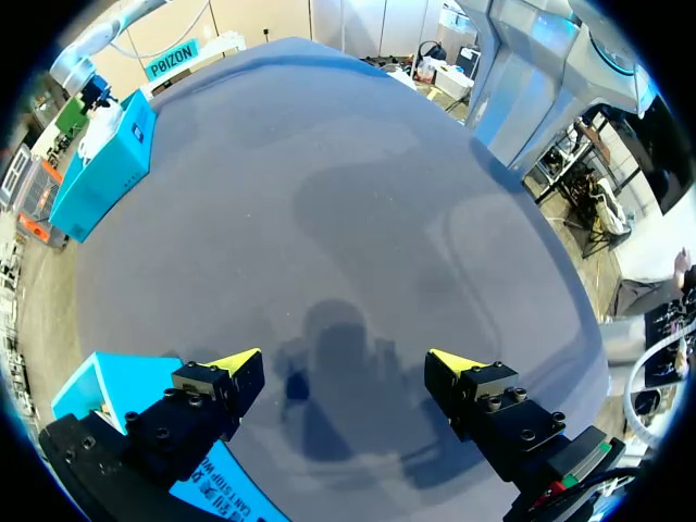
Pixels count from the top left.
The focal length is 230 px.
**Give me the depth of the surface at (450,193). Use mm.**
317 mm

**Give me the depth of the surface at (357,97). Use mm.**
399 mm

**Give me the depth of the surface at (238,227). Use mm.**
291 mm

**Give me the depth of the surface at (394,394). Use mm.**
228 mm

**Give me the depth of the surface at (248,133). Use mm.**
358 mm

